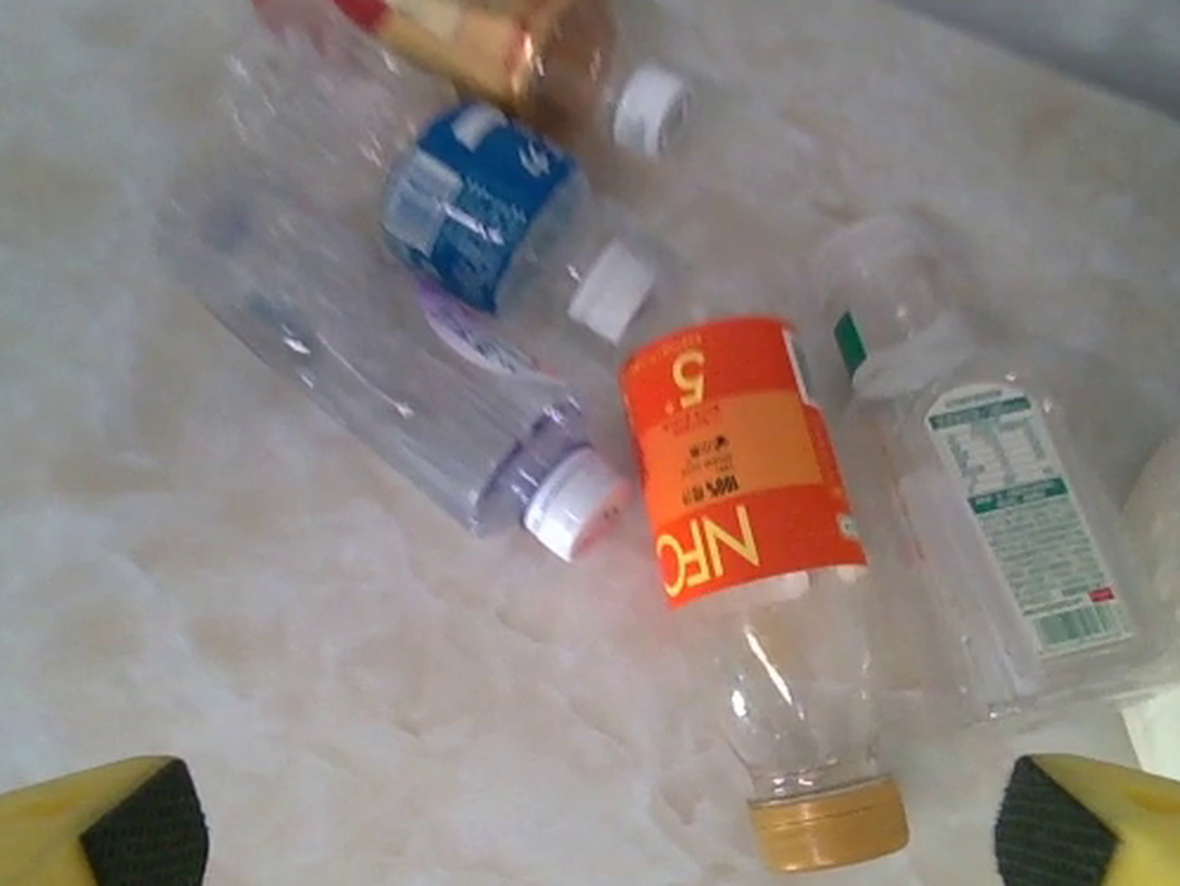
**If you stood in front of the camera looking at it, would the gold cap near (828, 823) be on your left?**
yes

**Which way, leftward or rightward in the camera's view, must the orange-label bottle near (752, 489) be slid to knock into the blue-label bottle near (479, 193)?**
leftward

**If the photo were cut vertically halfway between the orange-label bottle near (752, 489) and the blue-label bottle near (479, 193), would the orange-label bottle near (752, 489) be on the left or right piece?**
right

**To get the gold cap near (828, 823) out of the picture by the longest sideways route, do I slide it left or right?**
left

